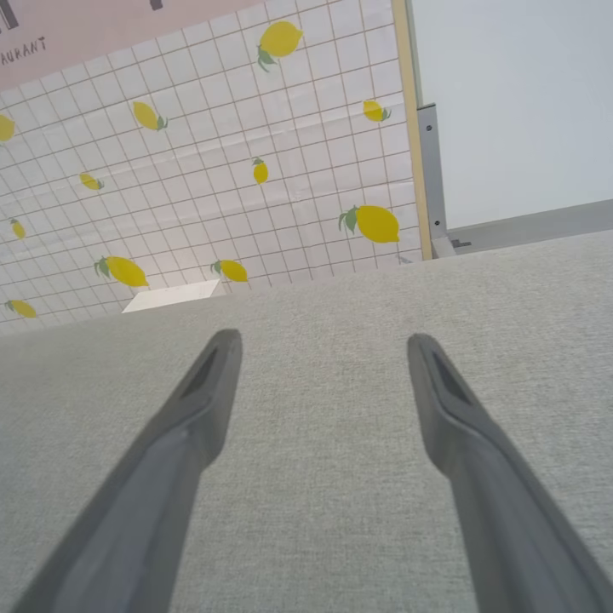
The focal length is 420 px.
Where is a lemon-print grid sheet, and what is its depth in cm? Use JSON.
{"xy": [56, 209], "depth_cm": 87.7}
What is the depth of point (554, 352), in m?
0.224
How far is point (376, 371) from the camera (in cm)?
24.2
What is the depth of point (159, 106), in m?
0.741
